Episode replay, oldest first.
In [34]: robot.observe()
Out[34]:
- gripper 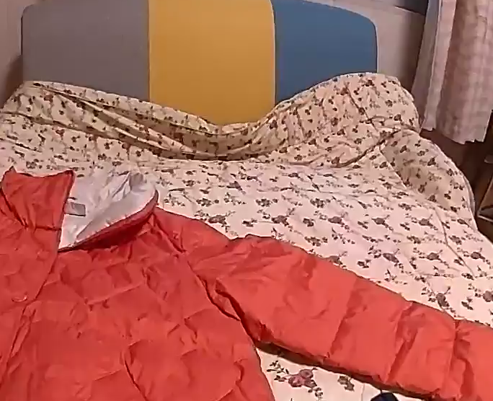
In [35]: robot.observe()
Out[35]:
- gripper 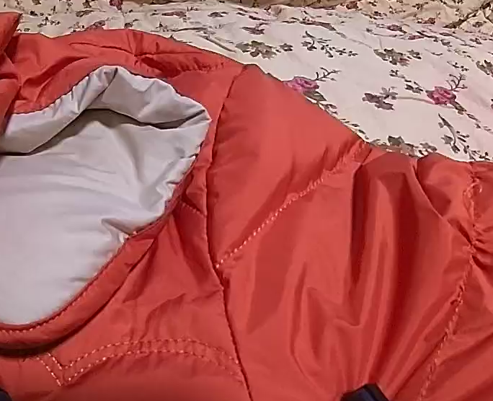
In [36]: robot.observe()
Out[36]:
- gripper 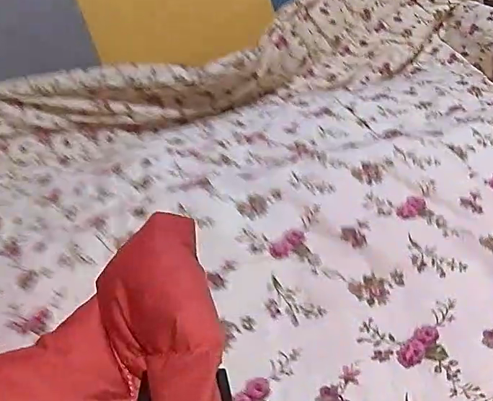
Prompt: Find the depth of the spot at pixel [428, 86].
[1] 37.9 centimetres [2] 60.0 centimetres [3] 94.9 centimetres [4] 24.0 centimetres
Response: 2

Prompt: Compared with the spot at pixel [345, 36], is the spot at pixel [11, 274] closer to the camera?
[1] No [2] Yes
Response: 2

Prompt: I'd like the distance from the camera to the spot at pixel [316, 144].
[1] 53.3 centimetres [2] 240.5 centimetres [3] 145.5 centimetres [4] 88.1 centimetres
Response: 1

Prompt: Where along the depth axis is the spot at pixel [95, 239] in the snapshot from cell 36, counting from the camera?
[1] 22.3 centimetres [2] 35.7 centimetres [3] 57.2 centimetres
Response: 2

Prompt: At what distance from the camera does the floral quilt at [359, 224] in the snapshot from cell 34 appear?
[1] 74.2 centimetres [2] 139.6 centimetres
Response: 1

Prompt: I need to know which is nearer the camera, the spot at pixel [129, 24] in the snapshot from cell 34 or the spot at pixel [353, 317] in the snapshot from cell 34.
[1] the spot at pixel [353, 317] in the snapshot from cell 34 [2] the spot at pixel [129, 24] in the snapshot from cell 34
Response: 1

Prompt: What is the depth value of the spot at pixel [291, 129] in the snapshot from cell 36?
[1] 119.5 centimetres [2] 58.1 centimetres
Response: 2

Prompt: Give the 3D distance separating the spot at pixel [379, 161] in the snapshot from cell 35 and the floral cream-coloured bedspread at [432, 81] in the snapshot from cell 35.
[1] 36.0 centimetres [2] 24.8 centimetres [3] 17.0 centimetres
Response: 3

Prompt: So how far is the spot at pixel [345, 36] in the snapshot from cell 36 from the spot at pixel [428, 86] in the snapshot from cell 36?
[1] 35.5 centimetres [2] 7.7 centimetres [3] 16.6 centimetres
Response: 1

